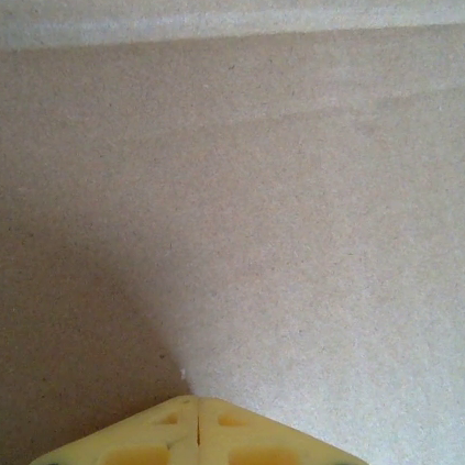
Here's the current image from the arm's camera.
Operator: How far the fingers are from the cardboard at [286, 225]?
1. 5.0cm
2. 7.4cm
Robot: 1
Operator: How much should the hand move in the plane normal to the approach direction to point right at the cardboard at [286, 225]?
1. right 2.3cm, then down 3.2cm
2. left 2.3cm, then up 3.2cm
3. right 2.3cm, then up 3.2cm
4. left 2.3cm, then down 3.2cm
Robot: 3
